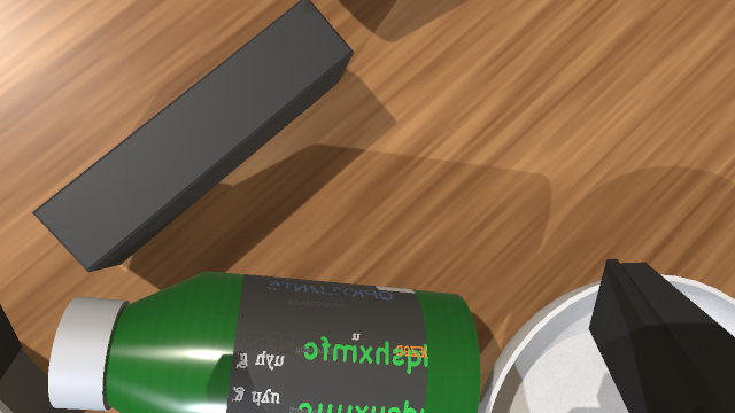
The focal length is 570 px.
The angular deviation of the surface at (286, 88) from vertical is 90 deg.
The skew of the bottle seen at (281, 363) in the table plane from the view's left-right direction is 6 deg.
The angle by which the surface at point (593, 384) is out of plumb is 90 deg.
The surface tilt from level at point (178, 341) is 37 deg.
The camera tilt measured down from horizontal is 79 deg.
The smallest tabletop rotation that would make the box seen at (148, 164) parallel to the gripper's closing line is 40 deg.
